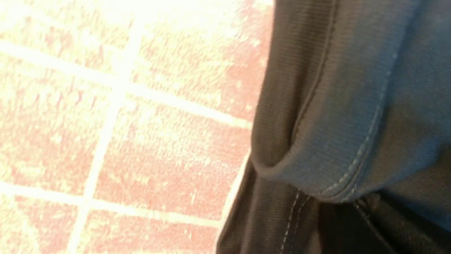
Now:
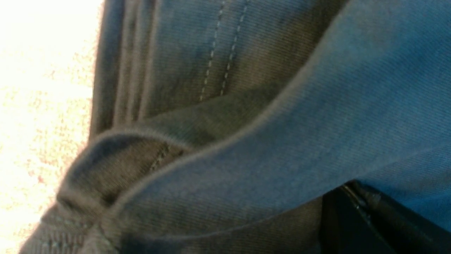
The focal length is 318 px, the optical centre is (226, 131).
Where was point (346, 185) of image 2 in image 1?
on the gripper
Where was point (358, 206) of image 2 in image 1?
on the gripper
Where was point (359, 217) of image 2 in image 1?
on the gripper
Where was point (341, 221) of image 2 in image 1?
on the gripper
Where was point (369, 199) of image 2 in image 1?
on the gripper
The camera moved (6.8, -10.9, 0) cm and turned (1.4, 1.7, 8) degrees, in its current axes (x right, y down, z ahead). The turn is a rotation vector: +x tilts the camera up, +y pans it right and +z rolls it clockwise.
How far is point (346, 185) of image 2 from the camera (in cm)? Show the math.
Same point in image 1: it moves with the camera, so can't triangulate
Depth ≈ 9.9 cm
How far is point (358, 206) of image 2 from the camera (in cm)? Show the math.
Same point in image 1: it moves with the camera, so can't triangulate
Depth ≈ 9.8 cm
